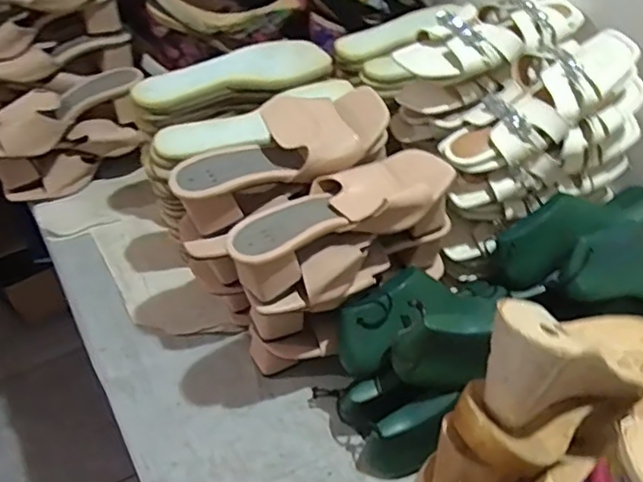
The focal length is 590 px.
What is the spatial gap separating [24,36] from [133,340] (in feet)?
1.39

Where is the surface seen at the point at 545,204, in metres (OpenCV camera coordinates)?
(0.269, -0.042, 0.686)

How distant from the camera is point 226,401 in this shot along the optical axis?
684 millimetres

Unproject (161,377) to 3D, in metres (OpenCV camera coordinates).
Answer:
(-0.182, 0.161, 0.707)

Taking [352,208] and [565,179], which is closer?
[352,208]

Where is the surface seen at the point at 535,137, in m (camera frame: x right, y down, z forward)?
(0.233, -0.110, 0.625)

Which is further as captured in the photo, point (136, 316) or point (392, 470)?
point (136, 316)

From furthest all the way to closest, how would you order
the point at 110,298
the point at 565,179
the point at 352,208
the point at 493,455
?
1. the point at 110,298
2. the point at 565,179
3. the point at 352,208
4. the point at 493,455

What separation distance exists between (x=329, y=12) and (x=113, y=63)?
0.33m

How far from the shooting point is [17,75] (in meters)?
0.86

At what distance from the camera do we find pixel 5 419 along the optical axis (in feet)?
4.73

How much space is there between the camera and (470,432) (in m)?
0.39

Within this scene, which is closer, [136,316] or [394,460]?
[394,460]

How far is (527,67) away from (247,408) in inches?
20.18

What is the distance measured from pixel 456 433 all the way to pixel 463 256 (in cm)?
34.1

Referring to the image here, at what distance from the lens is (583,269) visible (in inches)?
24.67

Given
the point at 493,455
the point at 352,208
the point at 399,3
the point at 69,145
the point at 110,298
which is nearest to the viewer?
the point at 493,455

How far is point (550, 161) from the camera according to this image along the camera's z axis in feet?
2.12

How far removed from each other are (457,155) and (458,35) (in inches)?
5.42

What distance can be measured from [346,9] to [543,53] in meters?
0.40

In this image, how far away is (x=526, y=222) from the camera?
0.69 meters

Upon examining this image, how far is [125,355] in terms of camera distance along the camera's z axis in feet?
2.36

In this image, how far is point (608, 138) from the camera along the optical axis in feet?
2.19
